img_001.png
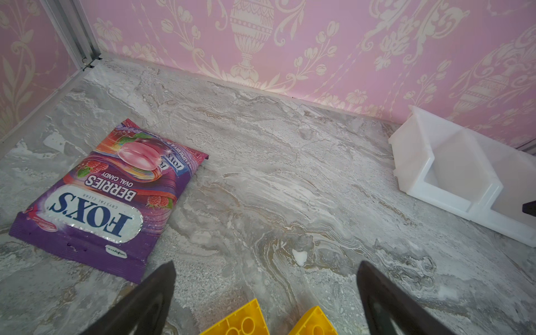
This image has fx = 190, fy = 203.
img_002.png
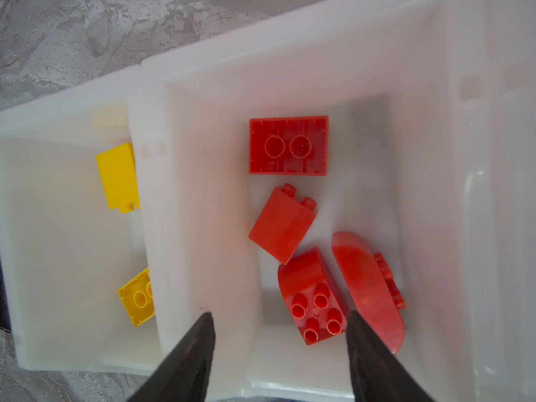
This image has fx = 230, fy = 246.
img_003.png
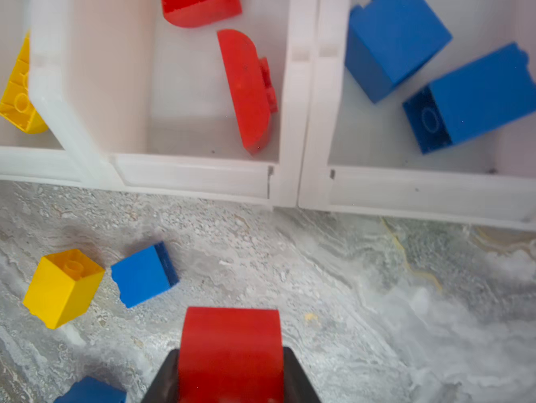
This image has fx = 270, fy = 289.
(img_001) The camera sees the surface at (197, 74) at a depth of 42.5 cm.
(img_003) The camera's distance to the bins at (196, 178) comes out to 15.0 cm.
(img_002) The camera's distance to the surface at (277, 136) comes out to 13.7 cm.
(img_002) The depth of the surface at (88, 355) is 17.3 cm.
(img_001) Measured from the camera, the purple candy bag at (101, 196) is 20.2 cm away.
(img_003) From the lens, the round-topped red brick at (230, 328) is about 8.4 cm away.
